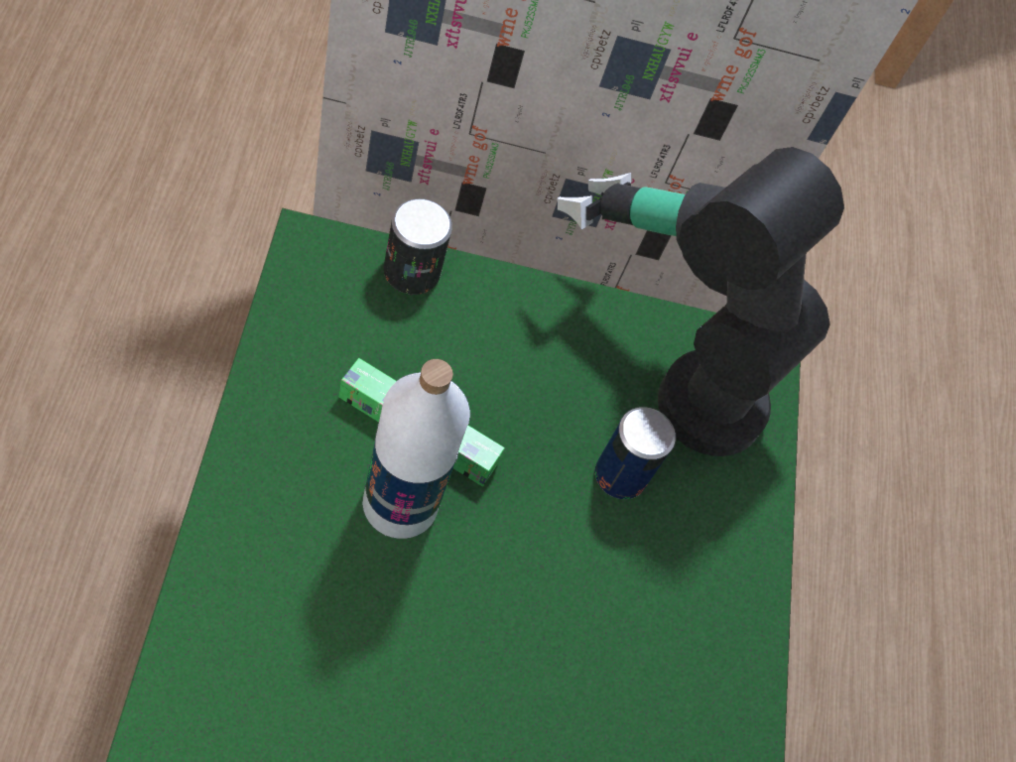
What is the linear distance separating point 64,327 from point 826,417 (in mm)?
1406

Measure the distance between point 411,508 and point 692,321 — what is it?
508mm

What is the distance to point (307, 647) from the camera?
4.388 feet

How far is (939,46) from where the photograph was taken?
293.9 cm

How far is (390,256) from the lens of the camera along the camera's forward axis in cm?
153.6

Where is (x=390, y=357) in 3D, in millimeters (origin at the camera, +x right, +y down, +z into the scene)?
(-145, -29, 1530)

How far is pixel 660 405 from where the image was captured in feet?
5.11

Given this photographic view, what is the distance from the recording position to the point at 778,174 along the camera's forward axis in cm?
127.1

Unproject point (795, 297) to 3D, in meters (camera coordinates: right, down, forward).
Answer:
(0.312, -0.091, 1.345)

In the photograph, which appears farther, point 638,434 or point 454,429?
point 638,434

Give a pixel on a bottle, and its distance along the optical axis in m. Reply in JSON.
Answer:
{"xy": [415, 450], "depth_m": 1.221}

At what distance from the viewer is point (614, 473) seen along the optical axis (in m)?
1.45

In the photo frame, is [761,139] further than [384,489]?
Yes

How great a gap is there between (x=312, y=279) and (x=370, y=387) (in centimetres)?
19.5

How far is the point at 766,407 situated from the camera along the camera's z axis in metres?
1.56

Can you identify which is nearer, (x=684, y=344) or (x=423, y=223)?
(x=423, y=223)

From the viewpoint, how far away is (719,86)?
172.3 centimetres

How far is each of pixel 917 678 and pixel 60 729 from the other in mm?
1404
